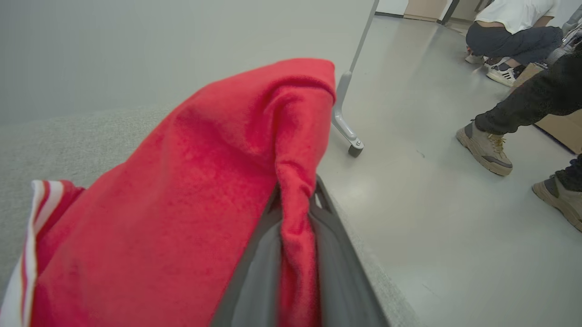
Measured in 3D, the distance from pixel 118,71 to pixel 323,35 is 51.2 cm.
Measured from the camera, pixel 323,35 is 62.2 cm away.
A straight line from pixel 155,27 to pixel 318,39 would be 40.1 cm long.
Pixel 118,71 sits 47.0 cm from the camera.
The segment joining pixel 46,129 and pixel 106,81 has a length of 32.4 cm.
